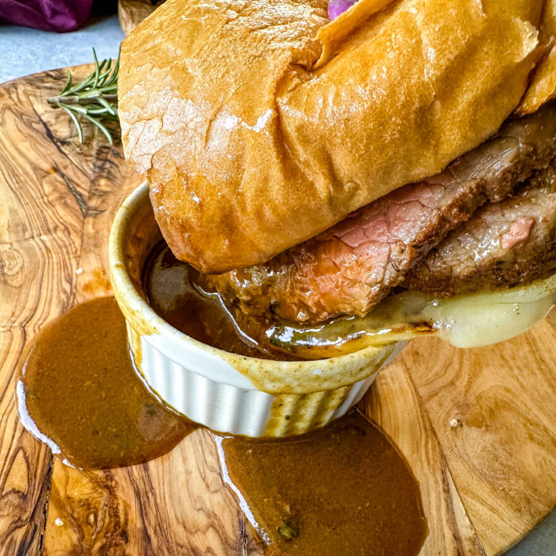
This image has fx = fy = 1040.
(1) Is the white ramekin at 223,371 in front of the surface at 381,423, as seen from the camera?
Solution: yes
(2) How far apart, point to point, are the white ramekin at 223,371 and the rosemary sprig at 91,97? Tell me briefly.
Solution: Between the white ramekin at 223,371 and the rosemary sprig at 91,97, the distance is 17.4 cm.
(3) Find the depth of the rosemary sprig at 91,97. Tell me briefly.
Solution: The rosemary sprig at 91,97 lies at roughly 41.5 cm from the camera.
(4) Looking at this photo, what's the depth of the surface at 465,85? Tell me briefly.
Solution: The surface at 465,85 sits 23.9 cm from the camera.
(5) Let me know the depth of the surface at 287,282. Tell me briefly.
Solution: From where the picture was taken, the surface at 287,282 is about 28.4 cm away.
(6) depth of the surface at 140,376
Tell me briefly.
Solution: The surface at 140,376 sits 32.6 cm from the camera.
